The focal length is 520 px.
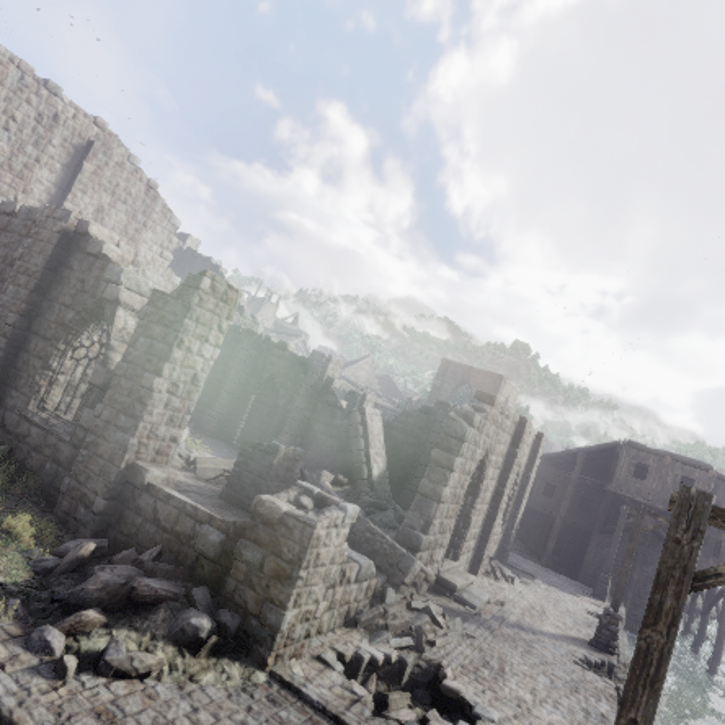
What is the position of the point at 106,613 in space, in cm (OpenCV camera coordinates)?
(-381, 375, 819)

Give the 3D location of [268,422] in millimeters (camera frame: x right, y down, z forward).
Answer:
(-4819, 3083, 27686)

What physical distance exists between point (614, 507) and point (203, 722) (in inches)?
1208

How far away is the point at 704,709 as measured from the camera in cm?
2133

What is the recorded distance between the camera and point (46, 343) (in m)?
13.5

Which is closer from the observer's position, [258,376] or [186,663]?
[186,663]

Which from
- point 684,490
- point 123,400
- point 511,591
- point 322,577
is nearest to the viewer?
point 684,490

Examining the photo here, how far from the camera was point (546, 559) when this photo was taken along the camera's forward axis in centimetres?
3260

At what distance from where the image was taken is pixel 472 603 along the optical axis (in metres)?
16.3

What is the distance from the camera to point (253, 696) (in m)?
7.95

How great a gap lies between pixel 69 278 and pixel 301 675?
11.0 metres

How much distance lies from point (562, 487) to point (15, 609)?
1332 inches

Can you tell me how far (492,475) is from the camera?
66.2ft

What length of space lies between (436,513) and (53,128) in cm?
2211

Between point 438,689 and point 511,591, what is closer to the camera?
point 438,689

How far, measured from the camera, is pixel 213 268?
127ft

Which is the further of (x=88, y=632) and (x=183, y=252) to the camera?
(x=183, y=252)

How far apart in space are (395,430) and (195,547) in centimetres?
2023

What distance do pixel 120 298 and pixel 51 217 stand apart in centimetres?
379

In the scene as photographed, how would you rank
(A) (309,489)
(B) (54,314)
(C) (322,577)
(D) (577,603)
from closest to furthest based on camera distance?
(C) (322,577), (A) (309,489), (B) (54,314), (D) (577,603)

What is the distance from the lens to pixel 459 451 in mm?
15526

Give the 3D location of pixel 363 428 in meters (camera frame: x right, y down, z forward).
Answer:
(0.11, 3.08, 24.70)

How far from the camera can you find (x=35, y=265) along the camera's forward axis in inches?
552
